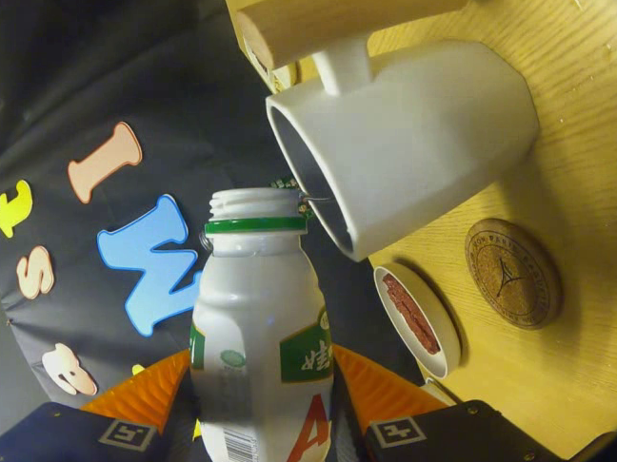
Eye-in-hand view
- Is the surface at (332, 271) more in the foreground than the surface at (263, 55)? Write 1 for yes and 0 for no.
- 0
- What's the distance from my viewpoint to the uncapped white plastic bottle at (262, 364)? No need to be exact.
- 0.09 metres
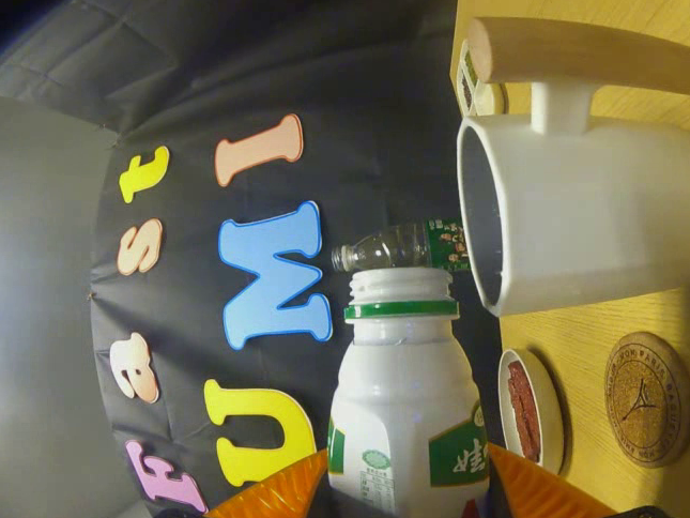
- Is the surface at (256, 341) more in the foreground than the cup at (593, 214)? Write 1 for yes and 0 for no.
- 0
- What's the distance from my viewpoint to the surface at (670, 150)? No need to be exact.
- 0.07 metres
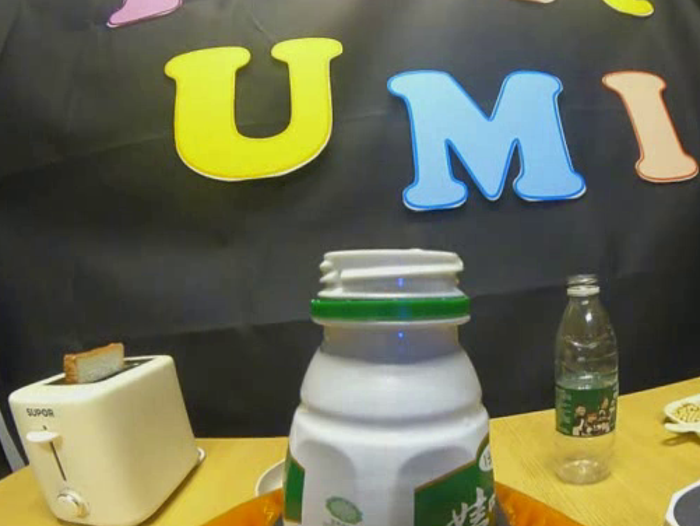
- Is the surface at (134, 323) more in the foreground than the juice bottle at (389, 486)? Write 1 for yes and 0 for no.
- 0
- What's the distance from my viewpoint to the surface at (377, 477)? No need to be exact.
- 0.09 metres
